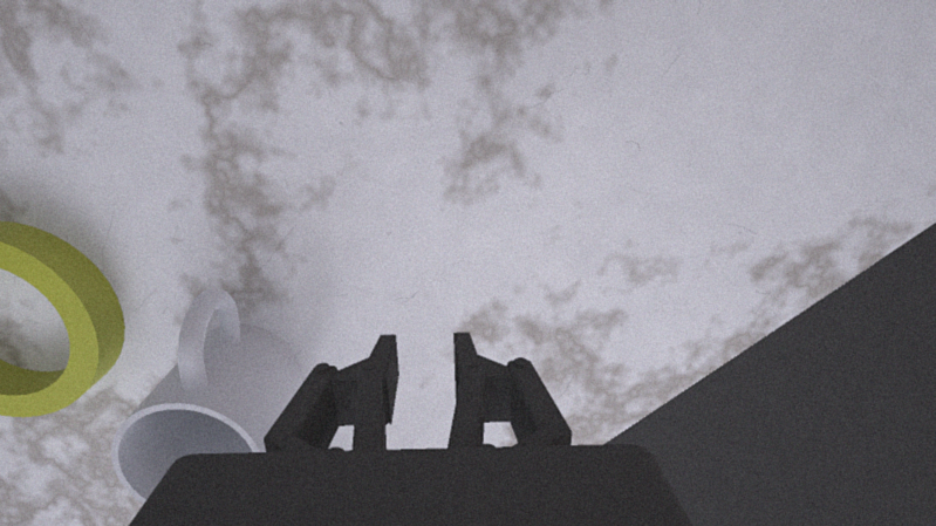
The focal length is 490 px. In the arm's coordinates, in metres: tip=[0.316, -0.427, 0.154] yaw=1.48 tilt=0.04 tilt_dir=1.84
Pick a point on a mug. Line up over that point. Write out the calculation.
Mug: pixel (226, 393)
Going straight down, the gripper lands at: (426, 270)
Gap right in the image ≈ -0.091 m
Gap up in the image ≈ -0.032 m
Image right, in the arm's axes = (cos(yaw), sin(yaw)) = (cos(1.48), sin(1.48)) = (0.091, 0.996)
Image up, in the arm's axes = (-sin(yaw), cos(yaw)) = (-0.996, 0.091)
Move = gap right · image right + gap up · image up = -0.091 · (0.091, 0.996) + (-0.032) · (-0.996, 0.091) = (0.024, -0.094) m
Goal = tip + move = (0.316, -0.427) + (0.024, -0.094) = (0.340, -0.521) m
Distance to move = √(0.024² + (-0.094)²) = 0.097 m
Lined up to begin with (within 0.02 m)? 0.097 ≥ 0.02, so no
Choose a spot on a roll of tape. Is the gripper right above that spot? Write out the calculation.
Roll of tape: pixel (68, 293)
Going straight down, the gripper lands at: (426, 270)
Gap right in the image ≈ -0.176 m
Gap up in the image ≈ 0.005 m (measured in the arm's xy plane; from this camera angle, the point appears below the landing spot)
Image right, in the arm's axes = (cos(yaw), sin(yaw)) = (cos(1.48), sin(1.48)) = (0.091, 0.996)
Image up, in the arm's axes = (-sin(yaw), cos(yaw)) = (-0.996, 0.091)
Move = gap right · image right + gap up · image up = -0.176 · (0.091, 0.996) + 0.005 · (-0.996, 0.091) = (-0.021, -0.175) m
Goal = tip + move = (0.316, -0.427) + (-0.021, -0.175) = (0.295, -0.602) m
Distance to move = √((-0.021)² + (-0.175)²) = 0.176 m
Lined up (within 0.02 m)? 0.176 ≥ 0.02, so no
